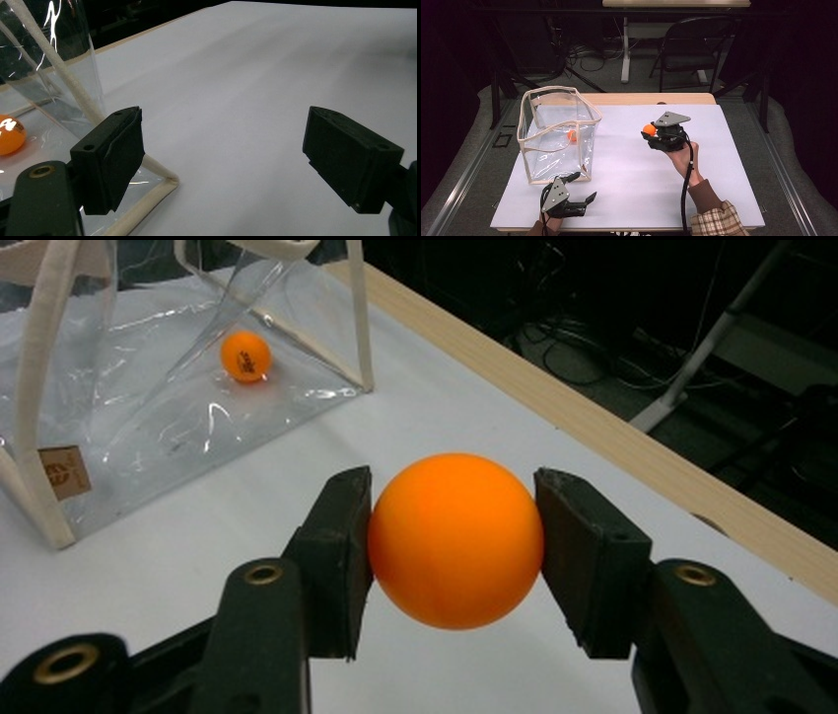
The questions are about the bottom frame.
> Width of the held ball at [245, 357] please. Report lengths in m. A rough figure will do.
Best guess: 0.04m.
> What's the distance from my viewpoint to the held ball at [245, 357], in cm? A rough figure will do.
The camera is 34cm from the held ball at [245, 357].
